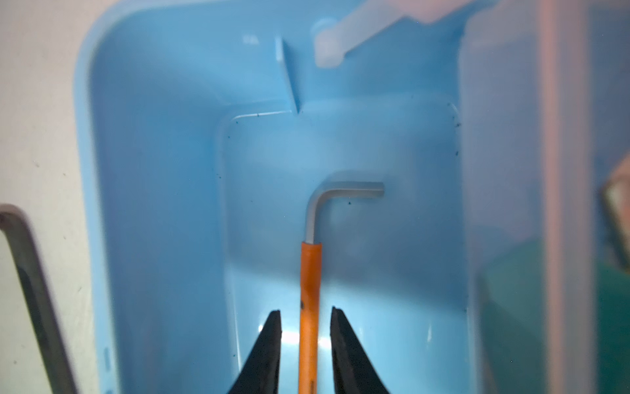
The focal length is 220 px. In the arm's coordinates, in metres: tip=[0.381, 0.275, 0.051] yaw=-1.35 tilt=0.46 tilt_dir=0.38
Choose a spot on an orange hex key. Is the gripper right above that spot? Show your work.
Orange hex key: at (309, 273)
Going straight down, the gripper lands at: (303, 300)
Gap right in the picture ≈ 0.003 m
Gap up in the picture ≈ 0.014 m
Picture right, in the arm's axes = (cos(yaw), sin(yaw)) = (cos(-1.35), sin(-1.35)) = (0.219, -0.976)
Picture up, in the arm's axes = (-sin(yaw), cos(yaw)) = (0.976, 0.219)
Move = gap right × picture right + gap up × picture up = 0.003 × (0.219, -0.976) + 0.014 × (0.976, 0.219) = (0.014, 0.000) m
Goal = tip + move = (0.381, 0.275) + (0.014, 0.000) = (0.395, 0.275) m
Length of the move = √(0.014² + 0.000²) = 0.014 m
Lined up (within 0.02 m)? 0.014 < 0.02, so yes
